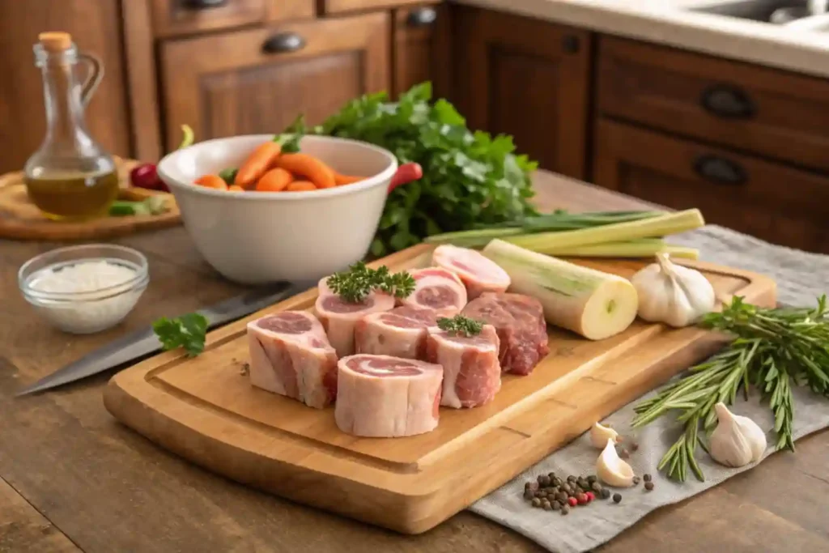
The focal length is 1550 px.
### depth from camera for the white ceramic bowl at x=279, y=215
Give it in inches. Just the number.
47.8

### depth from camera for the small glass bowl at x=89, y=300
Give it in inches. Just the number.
45.7

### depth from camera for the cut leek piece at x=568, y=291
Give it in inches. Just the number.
45.9

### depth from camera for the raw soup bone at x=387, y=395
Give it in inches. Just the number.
40.0

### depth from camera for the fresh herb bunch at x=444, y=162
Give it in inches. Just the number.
52.0

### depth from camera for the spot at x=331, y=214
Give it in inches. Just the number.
48.3

